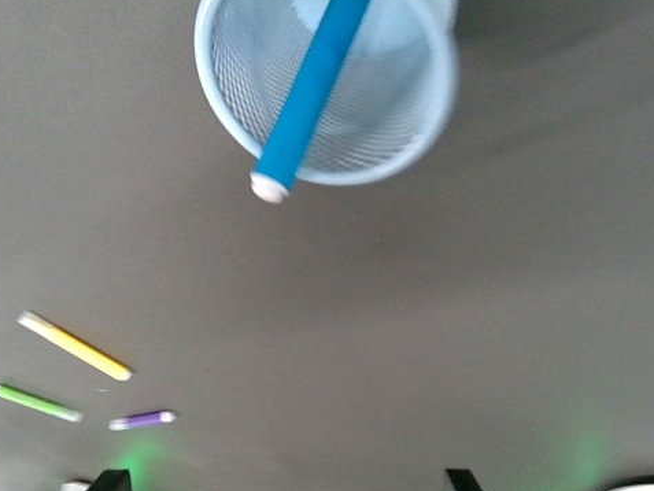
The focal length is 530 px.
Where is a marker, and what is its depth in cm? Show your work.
Pixel: (29, 320)
Endpoints: (20, 314), (129, 378)
Size in pixels = √((129 − 20)² + (378 − 314)²) = 126 px
Physical size ≈ 13.9 cm
Distance from the camera = focal length × physical size ÷ size in pixels = 530 × 13.9 ÷ 126 = 58.5 cm
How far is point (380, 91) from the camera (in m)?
0.237
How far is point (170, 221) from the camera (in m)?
0.408
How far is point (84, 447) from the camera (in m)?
0.909
